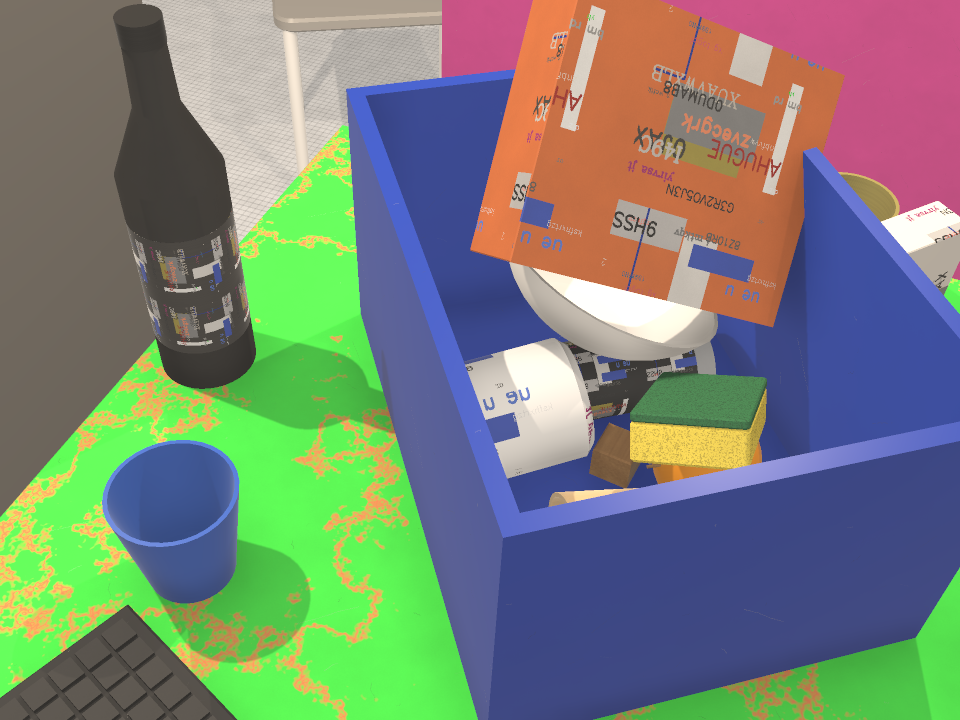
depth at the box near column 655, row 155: 67.9 cm
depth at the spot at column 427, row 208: 84.4 cm
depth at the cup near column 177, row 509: 73.6 cm
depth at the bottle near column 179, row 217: 73.2 cm
